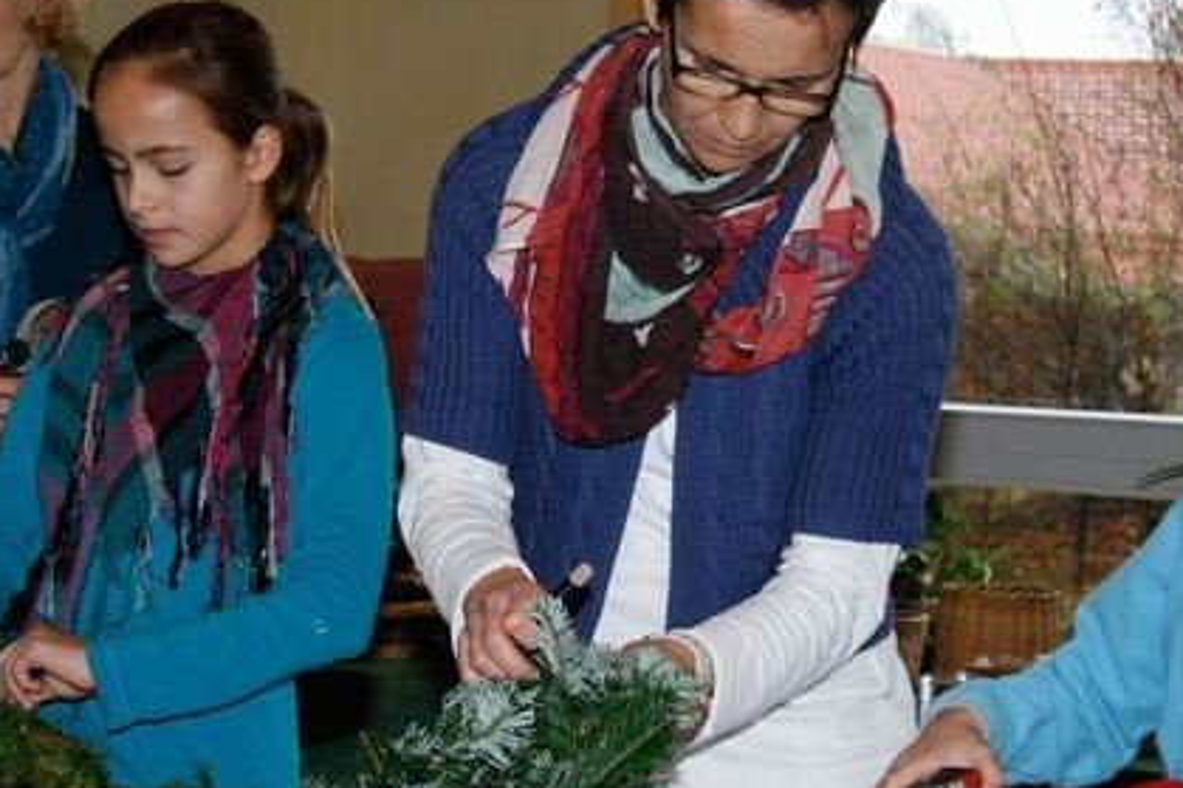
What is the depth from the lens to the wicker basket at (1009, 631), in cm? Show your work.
Edge pixels: (933, 631), (1066, 631)
Real size across the view ≈ 31.3 cm
Size in pixels = 1066 − 933 = 133 px
Focal length ≈ 2530 px
Distance from the camera = focal length × real size / size in pixels = 2530 × 31.3 / 133 = 595.4 cm
